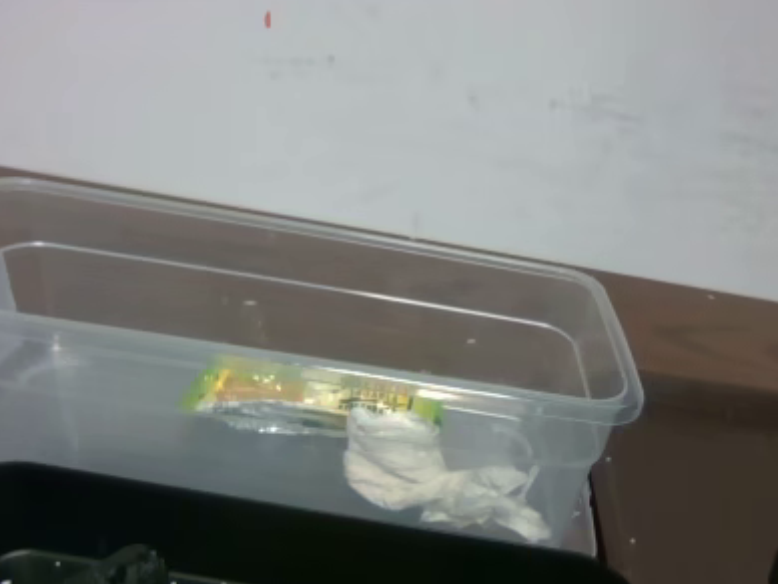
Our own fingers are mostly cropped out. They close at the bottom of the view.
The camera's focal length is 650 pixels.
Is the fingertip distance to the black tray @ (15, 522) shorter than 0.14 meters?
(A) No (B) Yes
A
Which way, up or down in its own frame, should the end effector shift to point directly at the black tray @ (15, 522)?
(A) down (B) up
A
